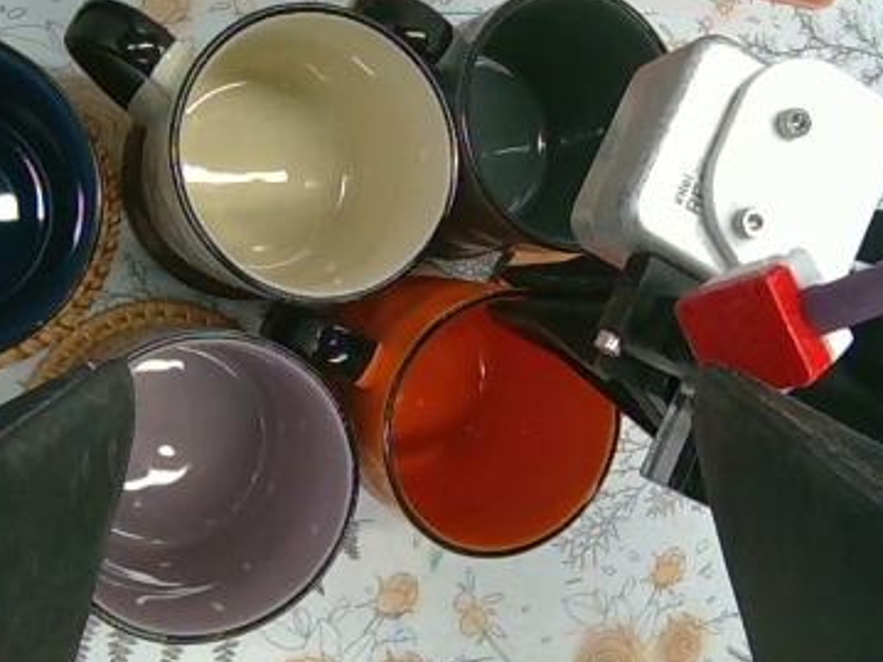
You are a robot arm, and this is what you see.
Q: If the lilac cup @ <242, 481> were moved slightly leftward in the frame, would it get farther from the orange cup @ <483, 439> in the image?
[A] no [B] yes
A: B
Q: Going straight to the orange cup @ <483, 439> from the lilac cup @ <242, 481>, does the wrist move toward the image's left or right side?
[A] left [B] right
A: B
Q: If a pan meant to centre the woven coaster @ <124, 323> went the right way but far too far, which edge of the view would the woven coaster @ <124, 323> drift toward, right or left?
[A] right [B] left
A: A
